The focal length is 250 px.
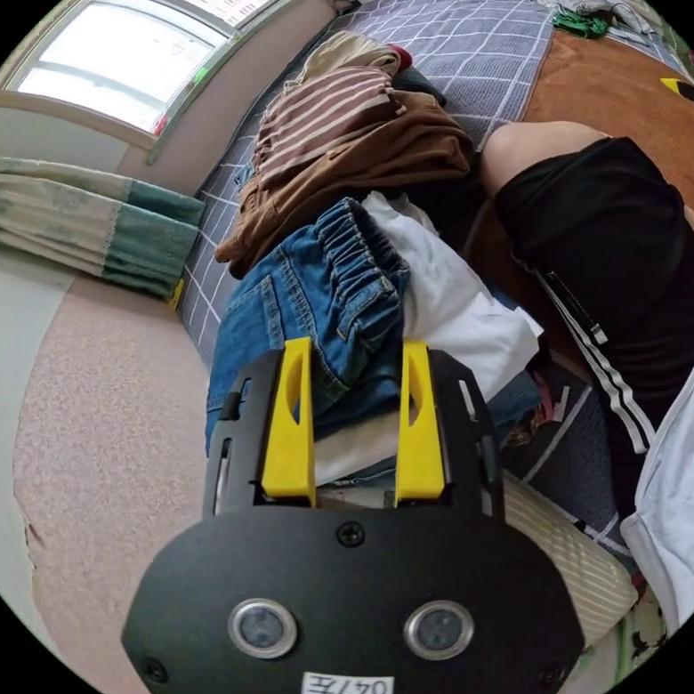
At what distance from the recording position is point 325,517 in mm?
51

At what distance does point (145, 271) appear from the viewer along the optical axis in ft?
3.94

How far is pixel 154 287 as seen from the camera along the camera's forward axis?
1.29 metres

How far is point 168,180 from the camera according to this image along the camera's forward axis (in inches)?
49.55

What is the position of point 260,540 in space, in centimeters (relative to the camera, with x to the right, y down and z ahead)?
(-2.0, 4.5, 4.6)

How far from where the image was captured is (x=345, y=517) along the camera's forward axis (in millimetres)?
51

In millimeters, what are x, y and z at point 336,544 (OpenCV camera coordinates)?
(-3, 44, 46)

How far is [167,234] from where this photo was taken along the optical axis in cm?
118.4

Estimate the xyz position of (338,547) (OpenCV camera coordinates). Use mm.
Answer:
(-2, 45, 45)

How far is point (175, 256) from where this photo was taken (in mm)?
1289

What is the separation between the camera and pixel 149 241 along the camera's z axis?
1.14 meters

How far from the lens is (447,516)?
50 mm
